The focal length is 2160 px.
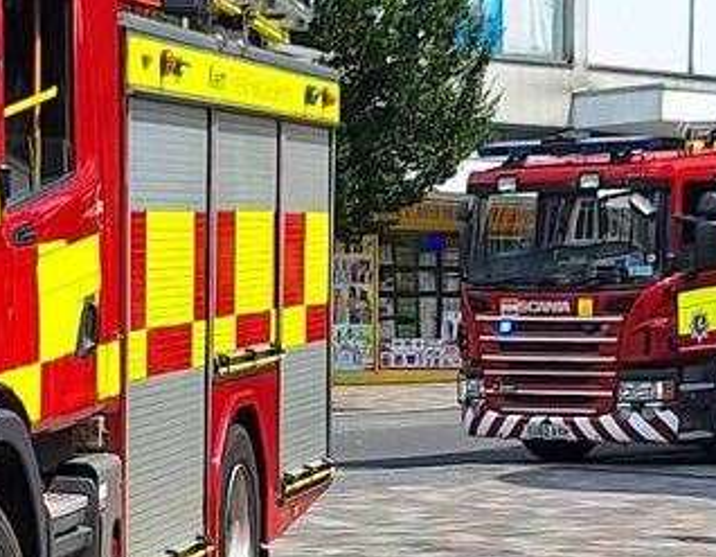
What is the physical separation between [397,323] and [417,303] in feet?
1.55

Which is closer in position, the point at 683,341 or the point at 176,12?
the point at 176,12

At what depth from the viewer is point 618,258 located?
18390 mm

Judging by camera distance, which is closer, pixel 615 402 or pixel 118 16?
pixel 118 16

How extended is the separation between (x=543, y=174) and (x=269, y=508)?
915 cm

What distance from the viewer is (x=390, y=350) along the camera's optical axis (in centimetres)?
3230

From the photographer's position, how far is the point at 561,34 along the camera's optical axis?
33834mm

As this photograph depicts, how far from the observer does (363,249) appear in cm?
3169

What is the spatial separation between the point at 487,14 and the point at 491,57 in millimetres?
713

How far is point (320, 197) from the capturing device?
10.8 meters

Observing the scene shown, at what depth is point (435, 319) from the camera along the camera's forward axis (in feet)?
108

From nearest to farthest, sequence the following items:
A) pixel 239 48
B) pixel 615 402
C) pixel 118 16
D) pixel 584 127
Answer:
pixel 118 16 → pixel 239 48 → pixel 615 402 → pixel 584 127

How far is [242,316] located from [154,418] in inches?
48.8

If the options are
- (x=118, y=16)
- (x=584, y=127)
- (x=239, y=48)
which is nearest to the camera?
(x=118, y=16)

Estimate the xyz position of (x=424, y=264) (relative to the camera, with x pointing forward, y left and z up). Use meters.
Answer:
(32.70, -1.01, 0.21)

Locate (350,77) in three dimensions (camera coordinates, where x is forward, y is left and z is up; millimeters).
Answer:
(25486, 94, 2369)

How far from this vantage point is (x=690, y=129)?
1982 centimetres

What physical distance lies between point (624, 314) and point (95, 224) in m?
11.1

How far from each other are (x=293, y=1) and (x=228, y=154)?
231cm

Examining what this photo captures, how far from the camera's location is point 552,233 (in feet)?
61.4

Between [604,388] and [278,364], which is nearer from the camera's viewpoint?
[278,364]

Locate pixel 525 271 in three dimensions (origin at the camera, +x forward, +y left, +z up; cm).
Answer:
(1876, -146, 6)

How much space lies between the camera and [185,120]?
27.9 ft
